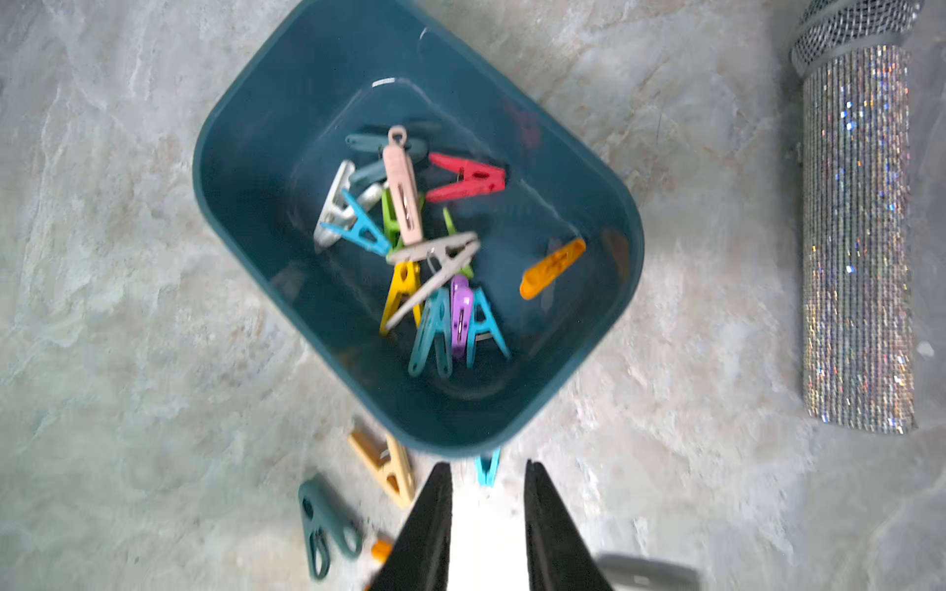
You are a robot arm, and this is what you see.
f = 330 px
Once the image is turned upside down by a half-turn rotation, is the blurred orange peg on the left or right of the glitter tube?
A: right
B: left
A: right
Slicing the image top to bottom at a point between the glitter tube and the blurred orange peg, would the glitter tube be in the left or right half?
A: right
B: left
A: right
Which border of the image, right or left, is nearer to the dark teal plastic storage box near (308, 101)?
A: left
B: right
A: left
